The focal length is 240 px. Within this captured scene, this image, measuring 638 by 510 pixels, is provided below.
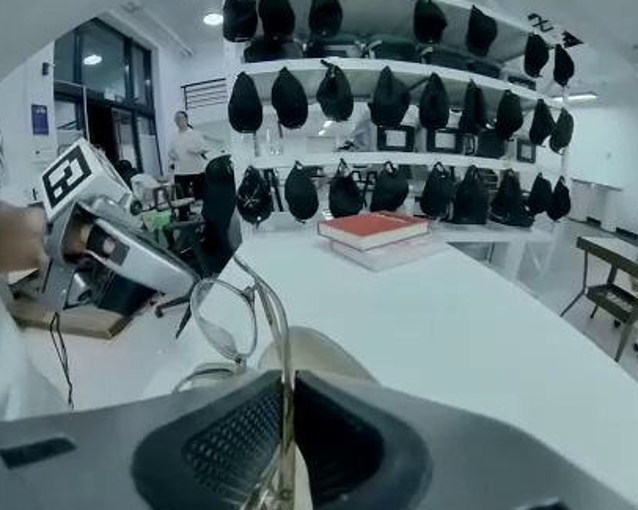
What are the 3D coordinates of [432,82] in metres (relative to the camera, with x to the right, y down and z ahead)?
(0.525, -0.764, 0.880)

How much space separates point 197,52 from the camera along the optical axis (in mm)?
4611

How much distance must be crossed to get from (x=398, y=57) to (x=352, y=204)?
0.837 metres

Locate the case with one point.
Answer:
[333, 358]

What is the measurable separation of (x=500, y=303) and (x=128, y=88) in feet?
21.694

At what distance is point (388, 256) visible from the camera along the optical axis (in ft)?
1.607

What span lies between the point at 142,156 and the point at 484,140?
240.80 inches

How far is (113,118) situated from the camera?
3.387 meters

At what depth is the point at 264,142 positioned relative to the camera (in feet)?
3.270

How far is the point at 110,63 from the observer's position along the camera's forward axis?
2905mm

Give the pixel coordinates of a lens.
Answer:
(220, 320)

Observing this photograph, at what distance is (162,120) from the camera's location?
4.537m

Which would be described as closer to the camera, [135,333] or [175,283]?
[175,283]

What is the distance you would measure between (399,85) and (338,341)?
101.7 cm

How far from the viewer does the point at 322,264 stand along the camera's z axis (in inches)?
21.03

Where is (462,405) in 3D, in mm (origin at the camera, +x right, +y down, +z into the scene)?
(152, 155, 205)

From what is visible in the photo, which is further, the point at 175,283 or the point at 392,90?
the point at 392,90

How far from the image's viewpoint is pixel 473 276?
0.459 m

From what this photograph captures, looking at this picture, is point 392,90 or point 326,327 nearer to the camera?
point 326,327
